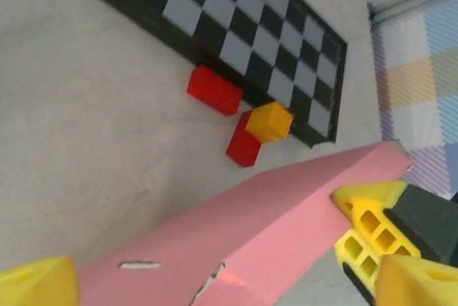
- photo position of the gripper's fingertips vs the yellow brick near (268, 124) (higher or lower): Lower
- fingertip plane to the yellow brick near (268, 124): 0.344 m
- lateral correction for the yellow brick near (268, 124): Right
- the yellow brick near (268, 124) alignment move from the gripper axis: Right 0.052 m / down 0.130 m
